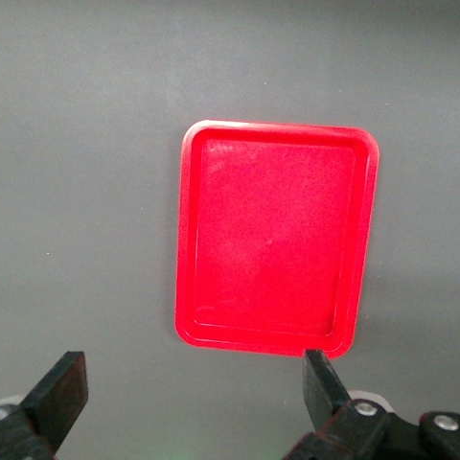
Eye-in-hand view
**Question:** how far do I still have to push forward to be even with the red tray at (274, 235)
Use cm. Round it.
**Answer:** about 39 cm

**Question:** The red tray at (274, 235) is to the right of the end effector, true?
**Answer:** yes

